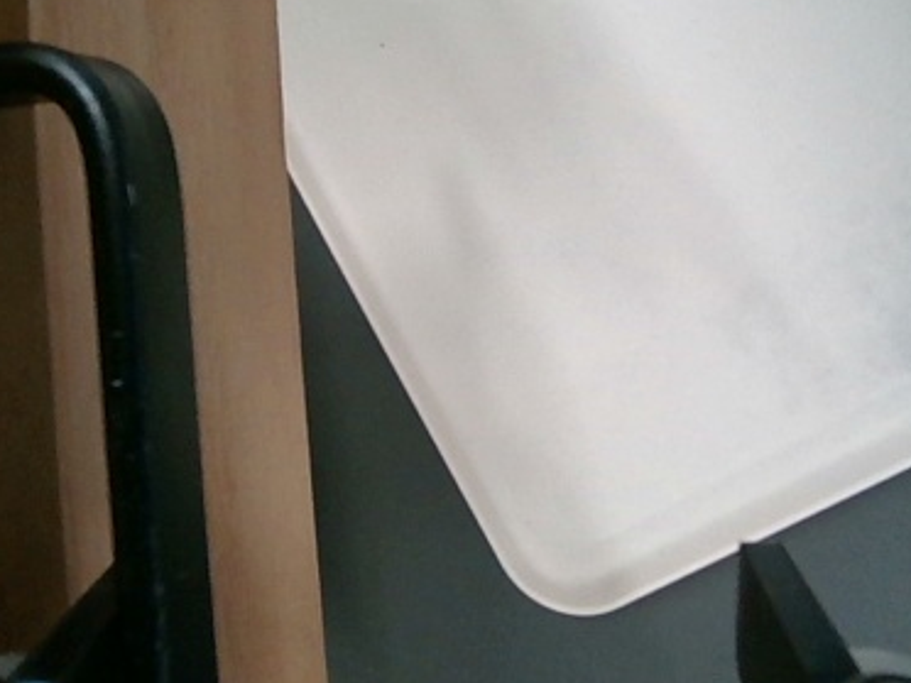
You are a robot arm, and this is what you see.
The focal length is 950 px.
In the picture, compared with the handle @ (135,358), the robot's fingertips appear lower.
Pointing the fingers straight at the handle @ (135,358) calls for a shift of 3.9 cm to the left and 4.1 cm up.
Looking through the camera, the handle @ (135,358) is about 12.2 cm away.
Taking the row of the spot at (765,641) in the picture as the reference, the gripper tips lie above it.
